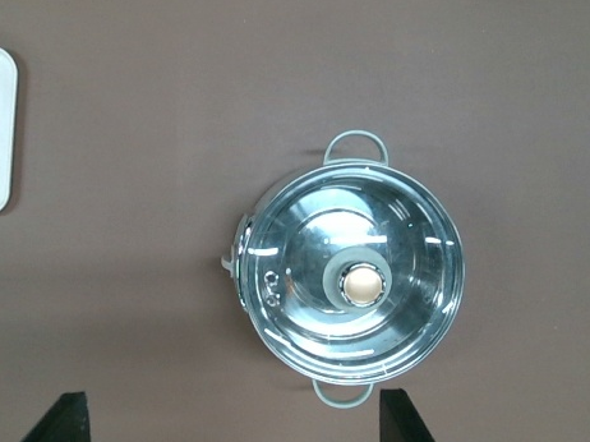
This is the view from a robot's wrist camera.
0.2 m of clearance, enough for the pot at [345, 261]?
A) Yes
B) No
B
